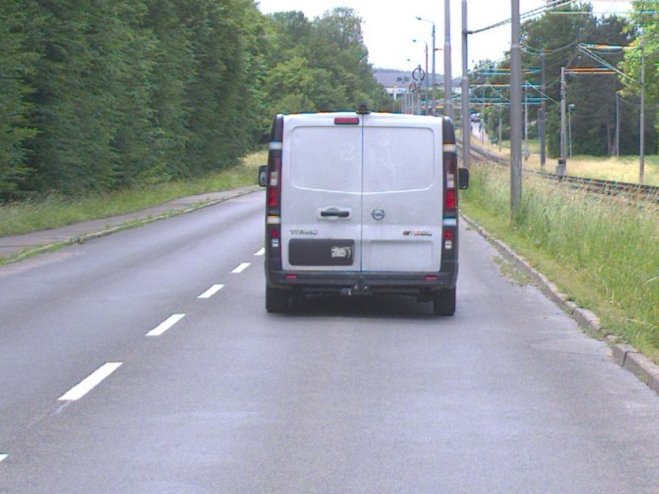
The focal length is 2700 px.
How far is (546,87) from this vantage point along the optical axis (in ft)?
172

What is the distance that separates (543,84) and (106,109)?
89.0 feet

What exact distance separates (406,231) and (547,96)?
27.9 m

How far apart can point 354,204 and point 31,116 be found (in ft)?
124

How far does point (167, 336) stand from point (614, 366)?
14.1 feet

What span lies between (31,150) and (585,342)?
3981 centimetres

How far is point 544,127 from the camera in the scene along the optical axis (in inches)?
2060

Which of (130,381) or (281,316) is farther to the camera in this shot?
(281,316)

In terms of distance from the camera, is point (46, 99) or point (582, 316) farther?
point (46, 99)

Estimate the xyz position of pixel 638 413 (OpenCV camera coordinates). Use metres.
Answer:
(1.89, 1.01, 16.49)

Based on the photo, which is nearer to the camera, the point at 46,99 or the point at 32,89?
the point at 32,89

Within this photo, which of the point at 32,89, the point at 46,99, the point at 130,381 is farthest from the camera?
the point at 46,99

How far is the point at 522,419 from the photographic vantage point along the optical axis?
52.8 ft

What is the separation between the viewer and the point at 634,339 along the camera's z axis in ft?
74.4

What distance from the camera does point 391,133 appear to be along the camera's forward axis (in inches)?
979

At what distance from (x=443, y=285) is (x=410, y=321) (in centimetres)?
140

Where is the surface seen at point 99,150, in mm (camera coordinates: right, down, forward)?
(-6127, -2576, 72477)

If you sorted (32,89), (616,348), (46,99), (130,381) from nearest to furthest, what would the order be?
(130,381) < (616,348) < (32,89) < (46,99)

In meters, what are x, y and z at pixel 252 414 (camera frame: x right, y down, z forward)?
(-0.46, 0.99, 16.18)

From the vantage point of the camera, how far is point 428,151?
24849 millimetres

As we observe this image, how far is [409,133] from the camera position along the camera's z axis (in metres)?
24.9

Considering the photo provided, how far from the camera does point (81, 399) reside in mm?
17091

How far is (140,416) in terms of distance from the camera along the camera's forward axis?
1596 cm
